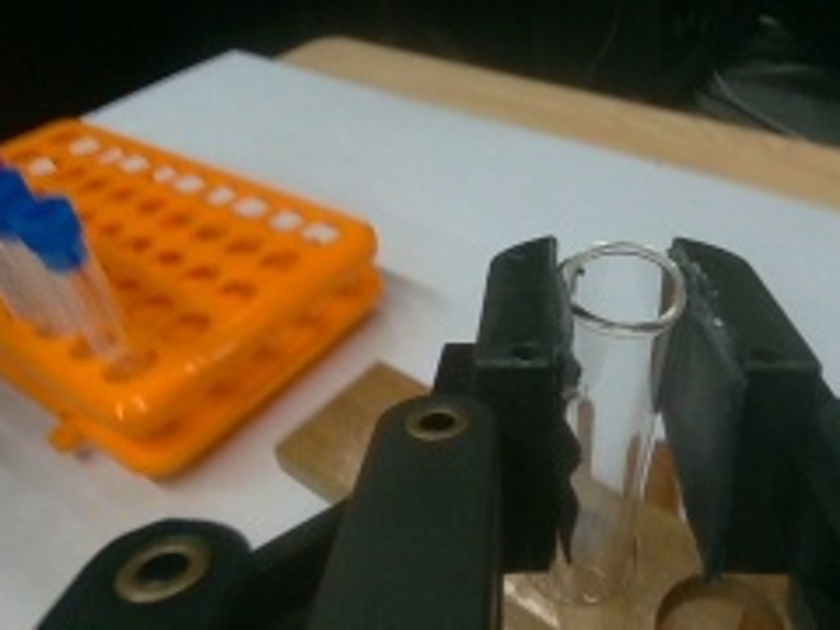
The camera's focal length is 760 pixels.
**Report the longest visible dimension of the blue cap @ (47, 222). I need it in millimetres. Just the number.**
21

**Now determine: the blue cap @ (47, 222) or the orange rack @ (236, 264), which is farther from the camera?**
orange rack

